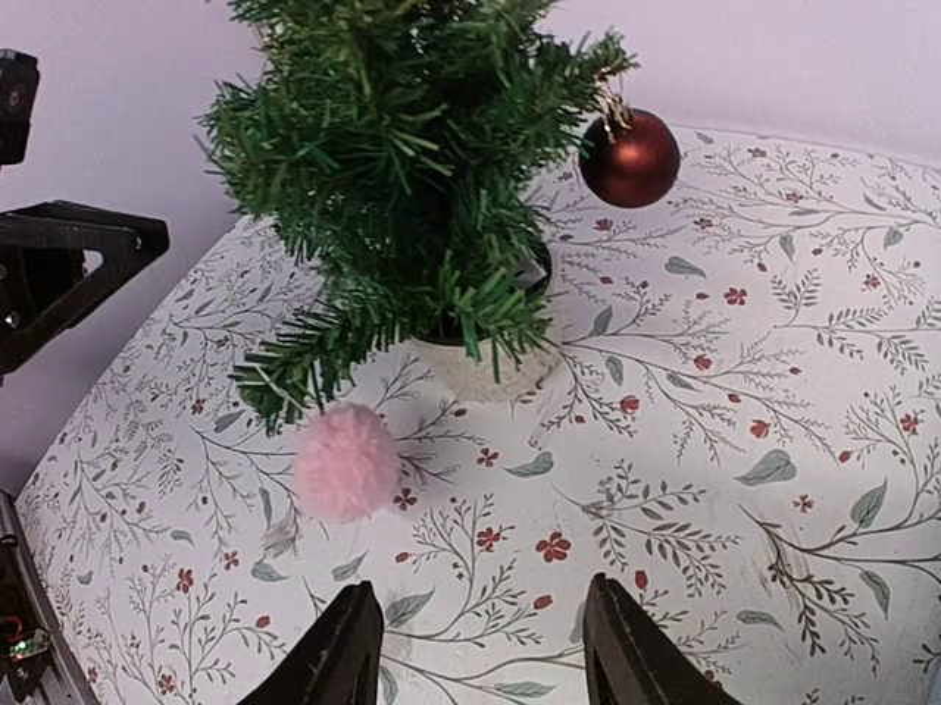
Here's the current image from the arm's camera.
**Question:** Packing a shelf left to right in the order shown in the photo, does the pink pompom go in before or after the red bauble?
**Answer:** before

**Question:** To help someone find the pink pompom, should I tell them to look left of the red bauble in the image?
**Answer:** yes

